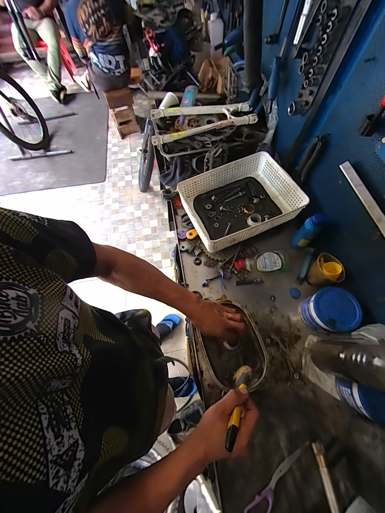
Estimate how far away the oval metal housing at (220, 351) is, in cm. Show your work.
Endpoints: (218, 301), (255, 389)
Real span: about 25.3 cm
Span in pixels = sqrt((255 - 218)^2 + (389 - 301)^2) = 95 px
Focal length: about 200 px
Distance = focal length * real span / span in pixels = 200 * 25.3 / 95 = 53.3 cm
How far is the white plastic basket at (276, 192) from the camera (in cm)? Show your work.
Endpoints: (190, 220), (291, 178)
Real span: about 35.3 cm
Span in pixels = sqrt((291 - 190)^2 + (220 - 178)^2) = 109 px
Distance = focal length * real span / span in pixels = 200 * 35.3 / 109 = 64.8 cm
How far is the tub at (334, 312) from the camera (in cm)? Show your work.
Endpoints: (299, 309), (361, 309)
Real span: about 16.4 cm
Span in pixels = 361 - 299 = 62 px
Distance = focal length * real span / span in pixels = 200 * 16.4 / 62 = 52.9 cm
